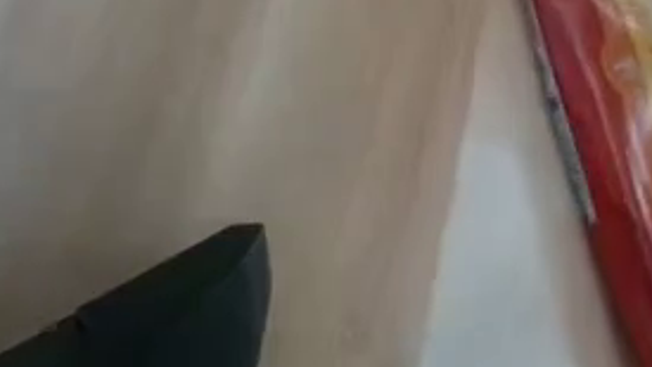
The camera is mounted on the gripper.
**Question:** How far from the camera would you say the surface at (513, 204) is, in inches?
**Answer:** Roughly 5.7in from the viewpoint.

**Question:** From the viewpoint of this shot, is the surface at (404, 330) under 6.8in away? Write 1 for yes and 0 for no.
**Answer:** 1

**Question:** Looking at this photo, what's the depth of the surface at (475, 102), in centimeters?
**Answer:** About 14.4cm.

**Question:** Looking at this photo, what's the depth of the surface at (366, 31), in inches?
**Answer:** Roughly 5.2in from the viewpoint.

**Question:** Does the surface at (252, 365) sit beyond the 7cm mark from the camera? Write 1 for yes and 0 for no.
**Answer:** 1

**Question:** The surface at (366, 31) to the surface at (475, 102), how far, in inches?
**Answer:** About 1.1in.

